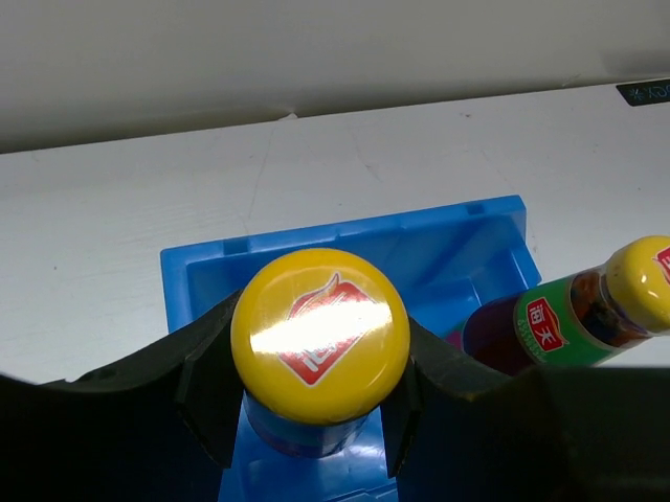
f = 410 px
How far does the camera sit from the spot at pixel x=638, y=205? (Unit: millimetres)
Approx. 403 mm.
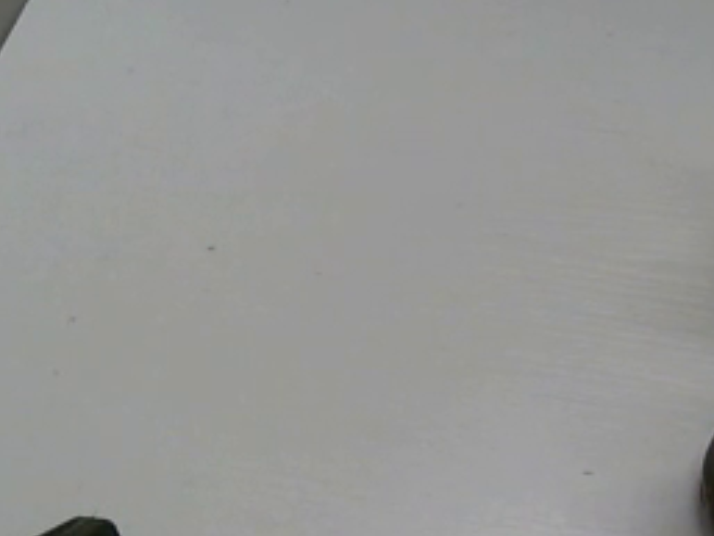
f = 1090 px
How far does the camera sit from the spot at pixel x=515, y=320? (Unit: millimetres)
Approx. 426 mm.
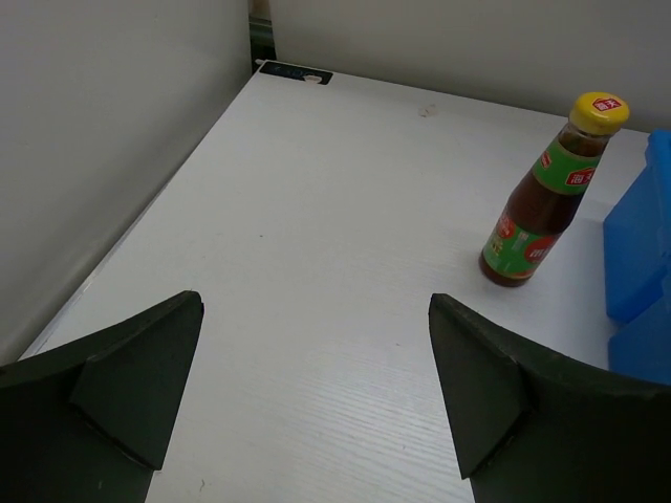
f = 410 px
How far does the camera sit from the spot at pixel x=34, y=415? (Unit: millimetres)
Approx. 68 mm.
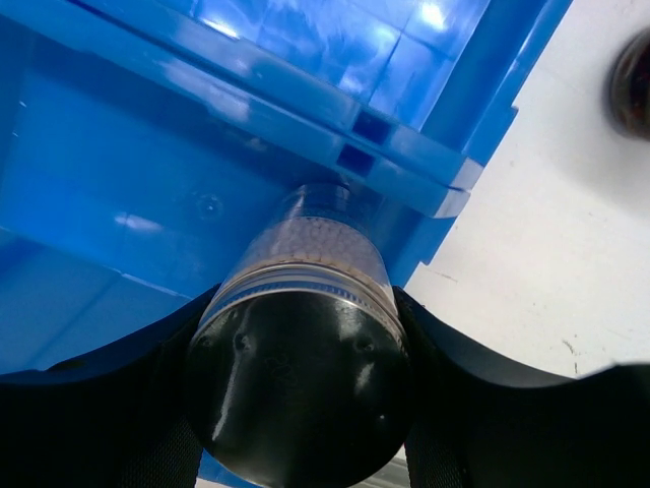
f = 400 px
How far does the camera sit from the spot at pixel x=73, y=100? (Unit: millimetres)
Approx. 211 mm.
